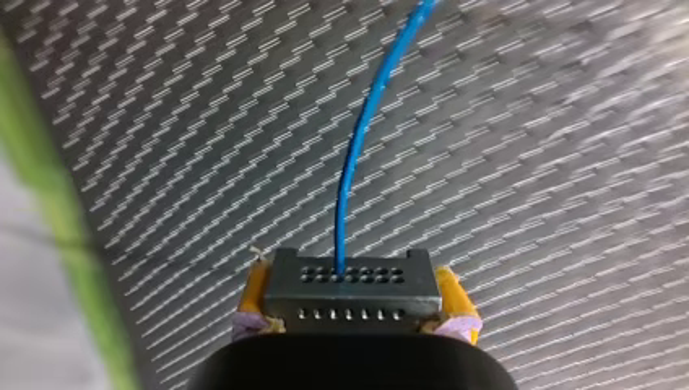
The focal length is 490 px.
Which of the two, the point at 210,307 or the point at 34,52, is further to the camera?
the point at 210,307

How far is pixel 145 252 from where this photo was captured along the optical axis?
0.42 metres

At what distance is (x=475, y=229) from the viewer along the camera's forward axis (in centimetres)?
32.1

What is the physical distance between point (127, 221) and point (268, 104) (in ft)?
0.59

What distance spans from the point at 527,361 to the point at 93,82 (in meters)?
0.37

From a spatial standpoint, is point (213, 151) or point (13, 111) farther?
point (13, 111)

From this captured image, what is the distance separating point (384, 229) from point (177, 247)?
7.05 inches

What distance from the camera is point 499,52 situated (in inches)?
9.90

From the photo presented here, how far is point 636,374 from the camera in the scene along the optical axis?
36.2 cm

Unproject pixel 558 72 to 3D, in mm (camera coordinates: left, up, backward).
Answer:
(-107, 69, -250)

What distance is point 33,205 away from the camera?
421 millimetres

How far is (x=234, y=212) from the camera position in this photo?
14.36 inches

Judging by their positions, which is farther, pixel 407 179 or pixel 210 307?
pixel 210 307

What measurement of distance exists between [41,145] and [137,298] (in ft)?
0.54

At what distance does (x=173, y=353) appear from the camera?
0.51 metres

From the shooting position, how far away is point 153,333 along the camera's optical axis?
1.626ft

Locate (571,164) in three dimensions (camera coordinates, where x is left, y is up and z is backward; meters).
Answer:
(-0.127, 0.025, -0.277)
